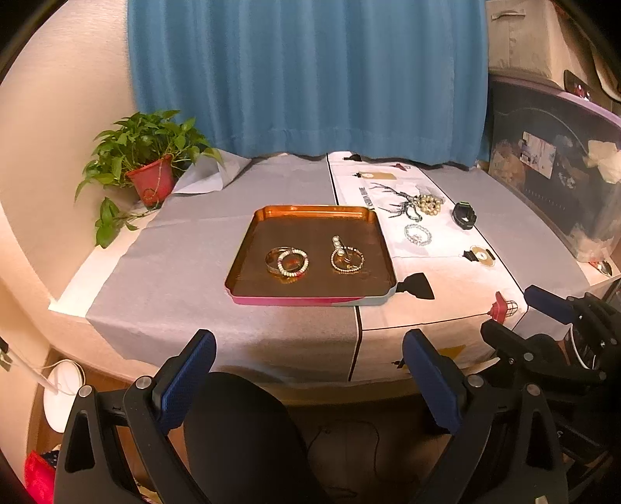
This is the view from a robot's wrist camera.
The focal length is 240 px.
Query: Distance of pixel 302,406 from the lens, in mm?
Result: 648 mm
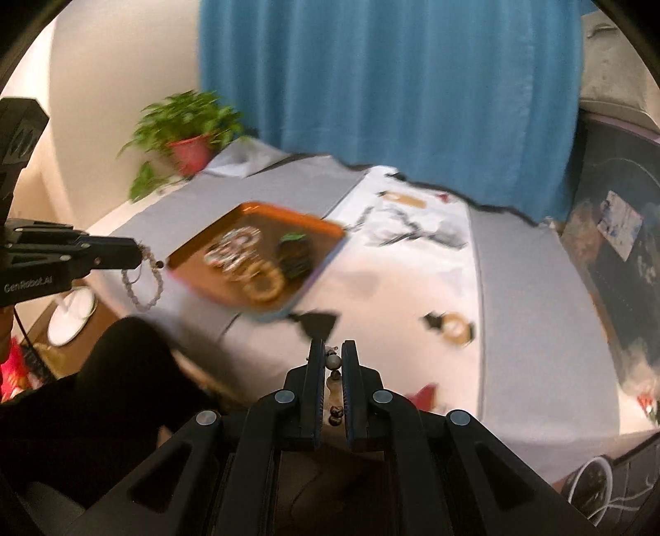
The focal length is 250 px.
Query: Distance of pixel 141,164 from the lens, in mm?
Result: 623 mm
